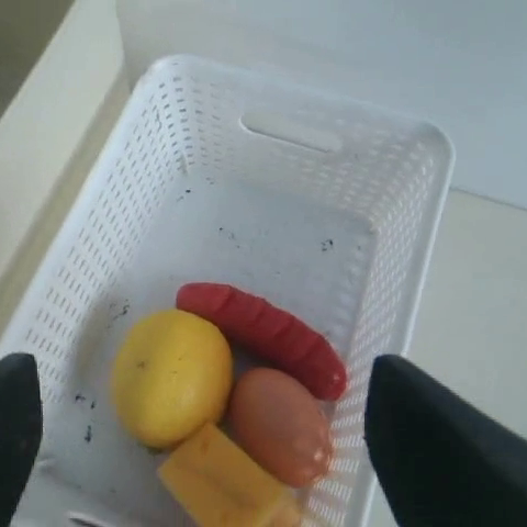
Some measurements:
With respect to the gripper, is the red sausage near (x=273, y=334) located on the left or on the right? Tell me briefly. Right, that's it.
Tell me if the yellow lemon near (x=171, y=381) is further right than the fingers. no
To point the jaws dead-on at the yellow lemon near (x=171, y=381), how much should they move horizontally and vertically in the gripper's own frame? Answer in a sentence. Move the gripper 0.5 inches left and 2.5 inches down.
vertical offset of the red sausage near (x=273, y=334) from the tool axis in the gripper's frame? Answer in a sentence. The up/down offset of the red sausage near (x=273, y=334) from the tool axis, in the gripper's frame, is 2.4 inches down.
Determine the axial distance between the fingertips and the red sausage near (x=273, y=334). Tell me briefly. Still 5.2 inches.
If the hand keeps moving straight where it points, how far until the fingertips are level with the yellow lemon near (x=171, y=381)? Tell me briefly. 3.8 inches.
